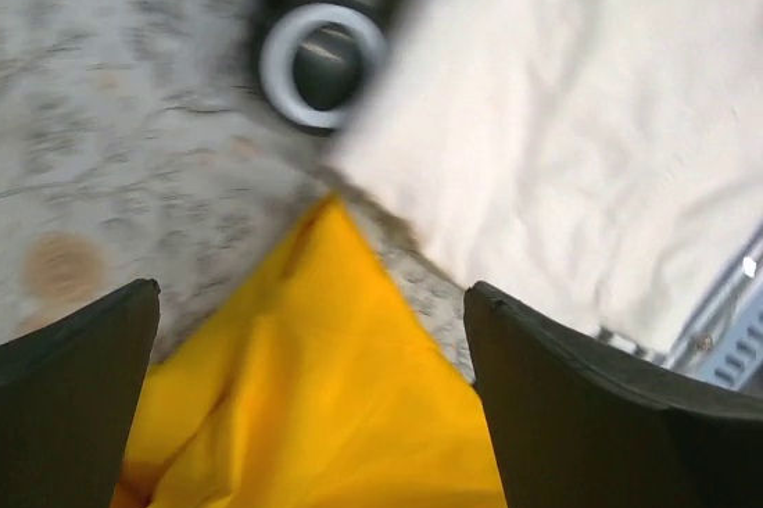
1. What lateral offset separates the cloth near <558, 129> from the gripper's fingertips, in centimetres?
12.0 centimetres to the right.
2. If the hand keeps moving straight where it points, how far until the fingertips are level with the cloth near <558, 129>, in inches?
About 4.9 inches along the axis.
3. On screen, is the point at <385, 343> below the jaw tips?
Yes.
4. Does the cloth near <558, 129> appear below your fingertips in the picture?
No.
